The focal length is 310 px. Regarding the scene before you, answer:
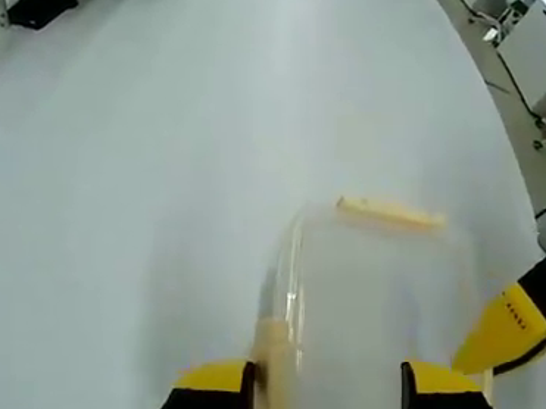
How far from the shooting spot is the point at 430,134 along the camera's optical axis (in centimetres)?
28.0

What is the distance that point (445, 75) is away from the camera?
1.103ft

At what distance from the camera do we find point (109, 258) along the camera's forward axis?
18.8 cm

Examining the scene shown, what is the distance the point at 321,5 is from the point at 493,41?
3.020 meters

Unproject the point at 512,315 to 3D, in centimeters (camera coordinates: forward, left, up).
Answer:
(8.7, -9.0, -4.3)

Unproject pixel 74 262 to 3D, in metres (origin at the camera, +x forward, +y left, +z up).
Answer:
(0.182, 0.141, -0.037)

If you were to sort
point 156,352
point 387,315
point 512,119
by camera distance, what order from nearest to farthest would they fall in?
point 156,352, point 387,315, point 512,119

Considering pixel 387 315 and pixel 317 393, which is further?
pixel 387 315

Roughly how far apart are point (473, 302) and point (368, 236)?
4.29 inches

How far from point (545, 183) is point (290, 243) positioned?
2.134 metres

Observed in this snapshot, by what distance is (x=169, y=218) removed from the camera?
0.206 metres

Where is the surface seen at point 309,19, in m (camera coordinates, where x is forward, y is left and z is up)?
(0.336, -0.036, 0.229)

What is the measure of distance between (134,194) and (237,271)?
0.305ft

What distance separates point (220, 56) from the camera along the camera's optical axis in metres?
0.282

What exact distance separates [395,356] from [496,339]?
107 millimetres

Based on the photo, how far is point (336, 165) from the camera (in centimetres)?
24.3

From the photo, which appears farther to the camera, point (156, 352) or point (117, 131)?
point (117, 131)

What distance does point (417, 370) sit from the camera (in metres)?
0.095

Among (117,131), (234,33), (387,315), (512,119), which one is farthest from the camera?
(512,119)

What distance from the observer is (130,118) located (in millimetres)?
237

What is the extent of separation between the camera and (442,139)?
0.281 metres

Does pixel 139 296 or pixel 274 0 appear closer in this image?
pixel 139 296

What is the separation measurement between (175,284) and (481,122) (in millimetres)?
370
